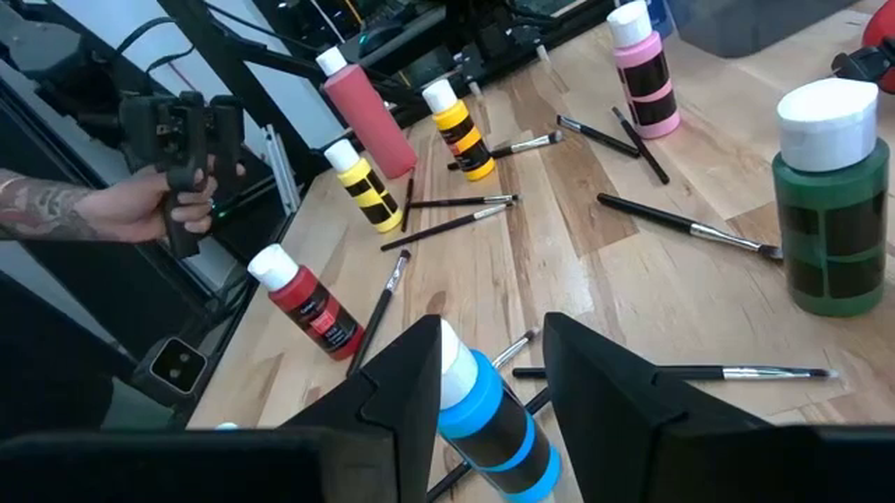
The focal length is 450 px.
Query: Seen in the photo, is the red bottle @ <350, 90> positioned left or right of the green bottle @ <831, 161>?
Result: left
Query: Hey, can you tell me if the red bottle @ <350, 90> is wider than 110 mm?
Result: no
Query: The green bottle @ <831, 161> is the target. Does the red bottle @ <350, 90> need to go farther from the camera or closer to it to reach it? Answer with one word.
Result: closer
